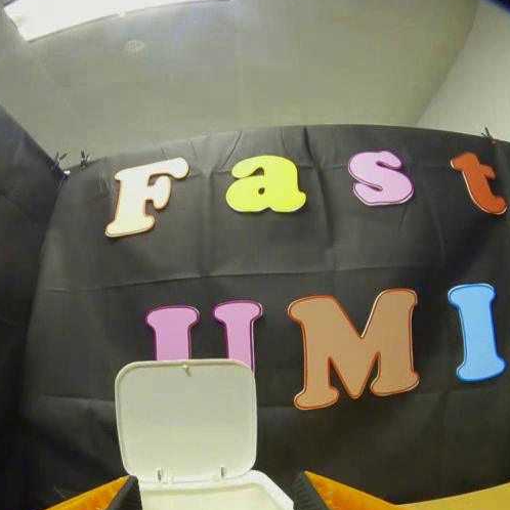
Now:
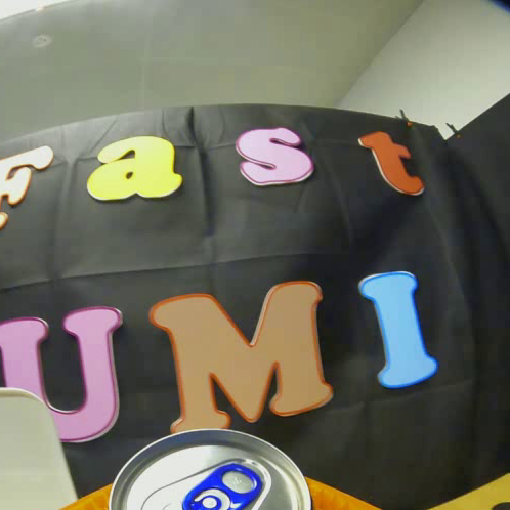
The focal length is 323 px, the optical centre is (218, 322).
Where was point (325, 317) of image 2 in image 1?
[418, 319]
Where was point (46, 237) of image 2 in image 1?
[194, 240]
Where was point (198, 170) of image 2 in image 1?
[318, 188]
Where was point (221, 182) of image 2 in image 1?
[337, 200]
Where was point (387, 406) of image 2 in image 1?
[461, 395]
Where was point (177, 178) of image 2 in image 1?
[302, 196]
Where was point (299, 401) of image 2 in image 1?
[392, 385]
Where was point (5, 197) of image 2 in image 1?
[149, 202]
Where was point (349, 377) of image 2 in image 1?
[434, 369]
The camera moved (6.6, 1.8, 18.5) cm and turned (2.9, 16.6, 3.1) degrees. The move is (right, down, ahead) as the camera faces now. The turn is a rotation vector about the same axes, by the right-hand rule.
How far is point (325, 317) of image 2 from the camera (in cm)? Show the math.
In image 1: (418, 319)
Lens distortion: too large to triangulate
Depth ~ 62.0 cm
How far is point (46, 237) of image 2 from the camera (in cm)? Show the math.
In image 1: (194, 240)
Lens distortion: too large to triangulate
Depth ~ 64.5 cm
